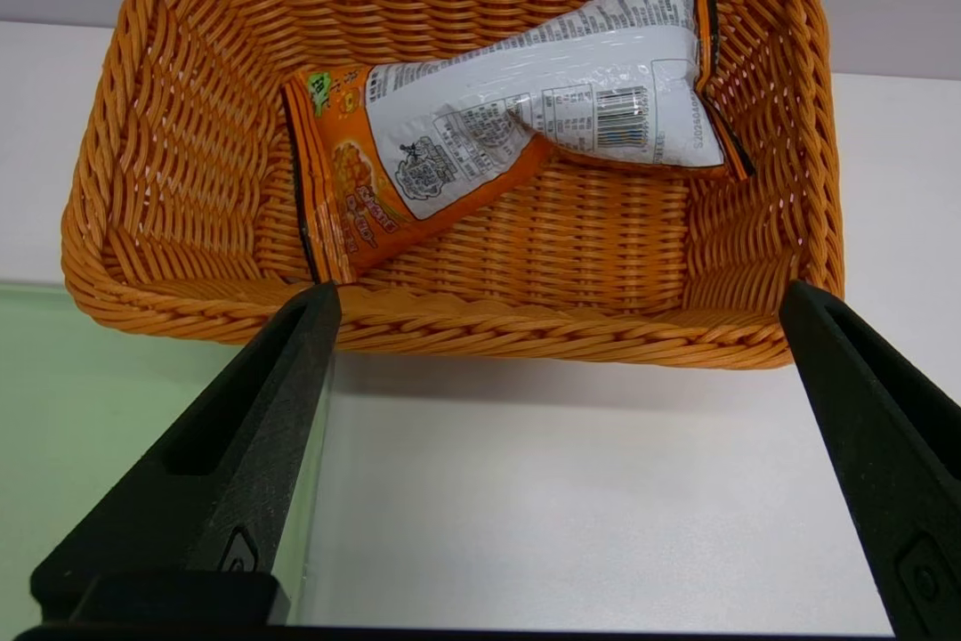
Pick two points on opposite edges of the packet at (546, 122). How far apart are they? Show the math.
Actual size ~ 19.4 cm
Edge pixels: (295, 183), (704, 85)
Size in the image = sqrt((704 - 295)**2 + (183 - 85)**2) = 421 px
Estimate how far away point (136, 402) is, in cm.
28.6
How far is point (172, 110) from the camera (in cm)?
25.2
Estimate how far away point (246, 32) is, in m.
0.29
